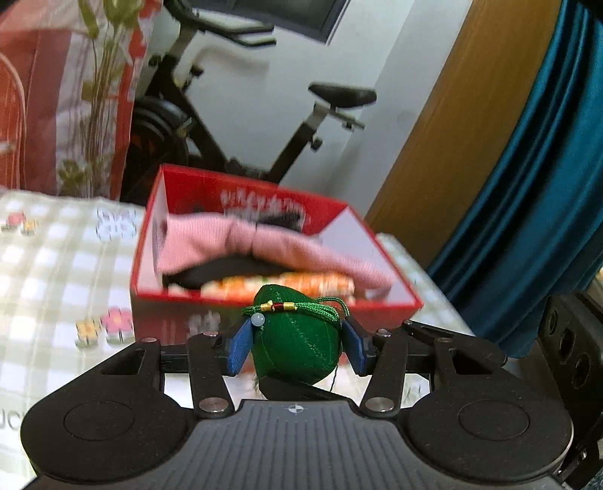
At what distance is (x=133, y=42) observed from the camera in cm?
54.1

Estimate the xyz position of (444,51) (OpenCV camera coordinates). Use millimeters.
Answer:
(478, -662, 641)

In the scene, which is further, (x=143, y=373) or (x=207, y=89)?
(x=207, y=89)

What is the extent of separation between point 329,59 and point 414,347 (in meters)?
1.323

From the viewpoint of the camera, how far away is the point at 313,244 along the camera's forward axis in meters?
0.335

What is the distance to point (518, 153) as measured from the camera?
0.654 meters

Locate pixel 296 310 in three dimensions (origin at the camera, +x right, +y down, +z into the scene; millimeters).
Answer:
(-1, 28, 140)

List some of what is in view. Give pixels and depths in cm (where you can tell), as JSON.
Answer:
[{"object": "exercise bike", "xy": [196, 123], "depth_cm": 92.9}, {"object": "green stuffed pouch", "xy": [295, 339], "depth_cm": 13.4}, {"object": "red box", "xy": [377, 309], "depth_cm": 27.6}, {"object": "pink cloth", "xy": [271, 245], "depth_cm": 33.9}, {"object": "wooden door", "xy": [452, 132], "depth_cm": 66.7}, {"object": "teal curtain", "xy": [546, 189]}]

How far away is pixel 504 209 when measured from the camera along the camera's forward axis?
2.458 feet

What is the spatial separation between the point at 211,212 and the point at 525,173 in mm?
926

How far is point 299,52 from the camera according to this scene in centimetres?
102.0

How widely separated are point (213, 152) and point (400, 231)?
29.15 inches

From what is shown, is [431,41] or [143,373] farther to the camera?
[431,41]

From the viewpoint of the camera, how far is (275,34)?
959 millimetres

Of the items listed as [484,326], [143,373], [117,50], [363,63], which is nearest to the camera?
[143,373]

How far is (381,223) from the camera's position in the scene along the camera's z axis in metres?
0.847

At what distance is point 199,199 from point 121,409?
366mm

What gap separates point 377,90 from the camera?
107.9 cm
